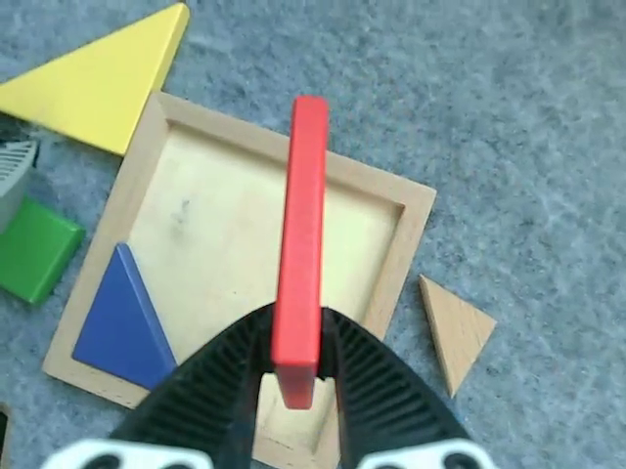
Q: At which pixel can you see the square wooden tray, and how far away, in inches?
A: (225, 133), 7 in
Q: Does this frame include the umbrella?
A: no
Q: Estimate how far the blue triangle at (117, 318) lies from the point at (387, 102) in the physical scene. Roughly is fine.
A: roughly 5 in
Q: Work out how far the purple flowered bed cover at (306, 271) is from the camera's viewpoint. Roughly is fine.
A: I'd need a view that shows the purple flowered bed cover, and this one doesn't.
